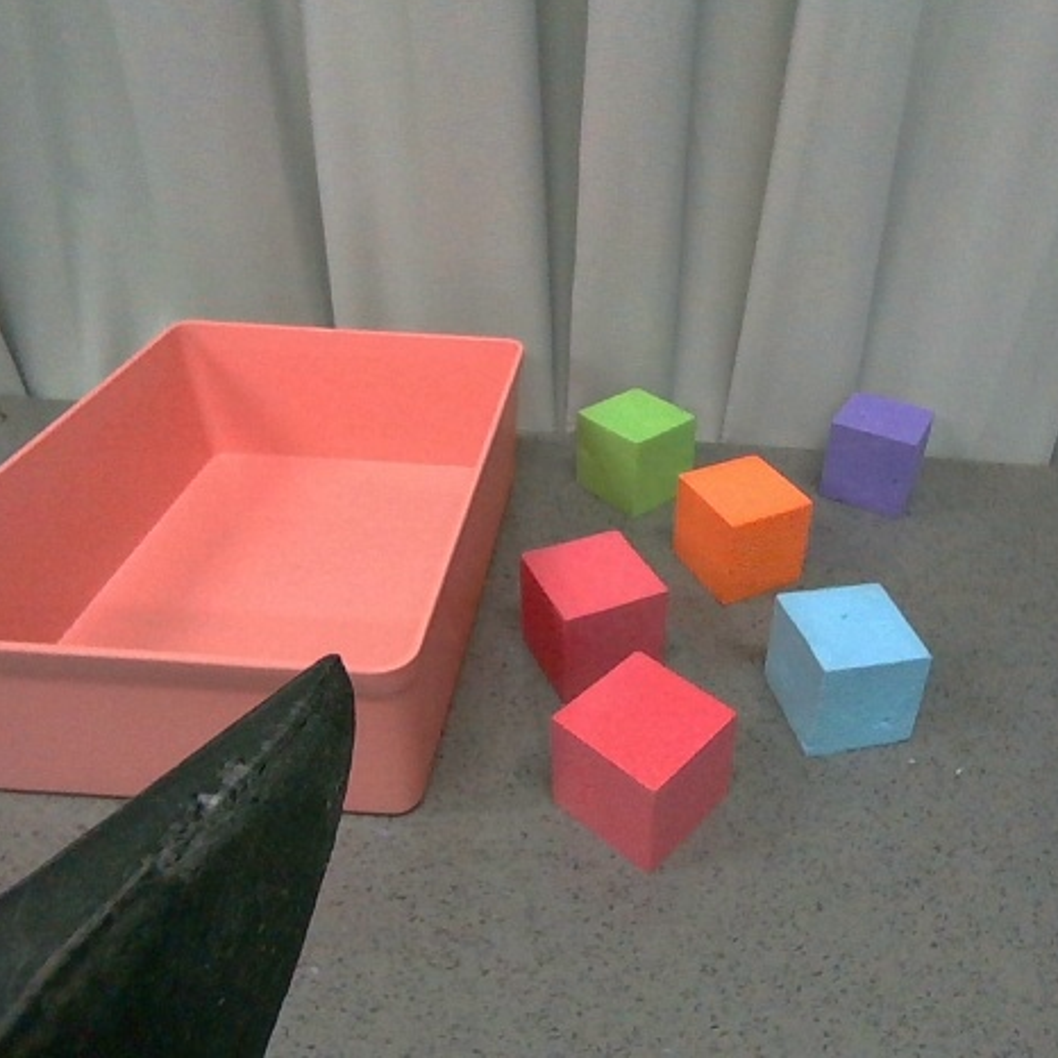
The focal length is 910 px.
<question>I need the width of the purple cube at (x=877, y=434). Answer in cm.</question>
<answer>6.4</answer>
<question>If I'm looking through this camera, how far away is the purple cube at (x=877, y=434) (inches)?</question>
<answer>24.7</answer>
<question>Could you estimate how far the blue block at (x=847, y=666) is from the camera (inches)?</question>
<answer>17.1</answer>
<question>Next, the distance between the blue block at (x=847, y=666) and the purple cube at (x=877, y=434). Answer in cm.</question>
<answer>24.4</answer>
